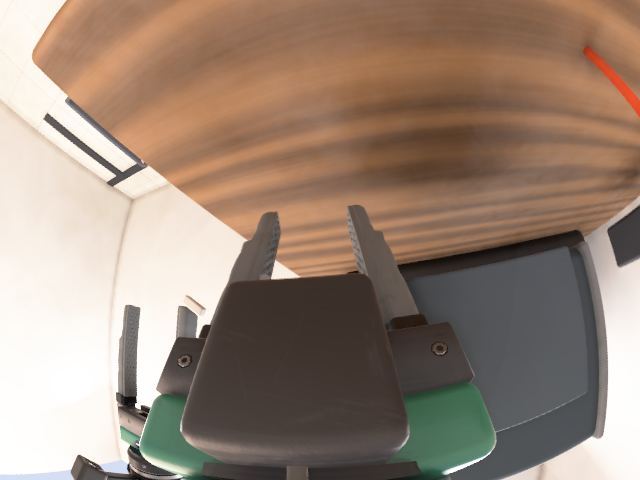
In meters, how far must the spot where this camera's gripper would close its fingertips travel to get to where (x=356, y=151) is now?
0.06

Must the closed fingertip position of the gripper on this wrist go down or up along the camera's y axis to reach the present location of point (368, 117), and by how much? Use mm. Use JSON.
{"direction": "up", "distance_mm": 60}

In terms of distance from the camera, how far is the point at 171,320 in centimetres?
111.1

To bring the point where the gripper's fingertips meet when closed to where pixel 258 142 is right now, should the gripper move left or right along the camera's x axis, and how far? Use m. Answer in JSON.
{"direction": "left", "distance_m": 0.036}

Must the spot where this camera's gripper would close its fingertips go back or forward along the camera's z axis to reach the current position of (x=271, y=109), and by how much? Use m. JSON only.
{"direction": "back", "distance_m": 0.040}

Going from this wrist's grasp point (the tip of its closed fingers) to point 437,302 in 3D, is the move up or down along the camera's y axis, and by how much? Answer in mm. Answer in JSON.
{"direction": "down", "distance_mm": 44}

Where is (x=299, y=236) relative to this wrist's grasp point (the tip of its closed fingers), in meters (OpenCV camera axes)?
(-0.020, 0.010, 0.130)

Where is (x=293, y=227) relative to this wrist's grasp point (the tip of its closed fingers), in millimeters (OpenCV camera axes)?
(-25, 0, 106)

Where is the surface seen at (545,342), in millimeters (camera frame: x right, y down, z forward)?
(117, 53, 85)

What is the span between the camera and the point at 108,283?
128.9cm

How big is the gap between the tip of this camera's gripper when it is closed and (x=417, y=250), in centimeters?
26.5

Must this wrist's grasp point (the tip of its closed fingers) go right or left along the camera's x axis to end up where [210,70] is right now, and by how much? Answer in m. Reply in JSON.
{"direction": "left", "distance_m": 0.050}

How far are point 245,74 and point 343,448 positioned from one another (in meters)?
0.14

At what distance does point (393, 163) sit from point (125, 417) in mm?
332

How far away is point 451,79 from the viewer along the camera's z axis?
0.11 m

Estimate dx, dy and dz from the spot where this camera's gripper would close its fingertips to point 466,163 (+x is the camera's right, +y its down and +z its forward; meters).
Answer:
(0.126, -0.050, 0.010)

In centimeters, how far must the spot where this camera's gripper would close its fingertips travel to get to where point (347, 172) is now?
5.1

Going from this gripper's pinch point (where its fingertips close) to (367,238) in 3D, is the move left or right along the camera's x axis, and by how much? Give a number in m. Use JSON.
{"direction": "right", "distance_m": 0.028}

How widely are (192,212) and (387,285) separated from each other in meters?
1.47

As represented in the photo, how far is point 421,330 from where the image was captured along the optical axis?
0.199 ft
